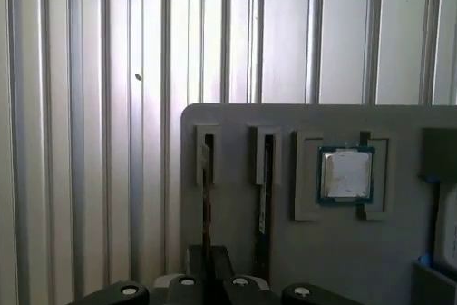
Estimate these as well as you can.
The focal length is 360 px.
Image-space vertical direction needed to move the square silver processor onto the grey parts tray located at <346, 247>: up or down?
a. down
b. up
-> a
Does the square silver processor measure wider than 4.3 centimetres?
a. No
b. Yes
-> a
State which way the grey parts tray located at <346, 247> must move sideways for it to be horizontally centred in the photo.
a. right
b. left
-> b
